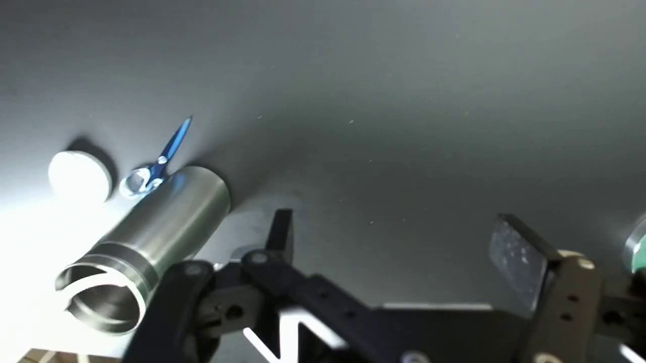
Question: Which one is less deep in the scene, pixel (x=612, y=292) or pixel (x=88, y=229)? Reply in plain English.
Answer: The closer one is pixel (x=612, y=292).

Question: Is it pixel (x=612, y=107) or pixel (x=616, y=314) that's farther from the camera? Reply in plain English.
Answer: I think pixel (x=612, y=107).

Question: Of pixel (x=28, y=117) and pixel (x=167, y=341), is the latter farther from the camera? Reply YES or NO.
Answer: NO

Question: What distance is pixel (x=472, y=56) from the camera at? Measure in centimeters. Reply in plain English.
Answer: Estimated at 44.7 cm.

Question: How far from pixel (x=616, y=314) is pixel (x=612, y=107)? Measure in centimeters. Reply in plain English.
Answer: I get 45.7 cm.

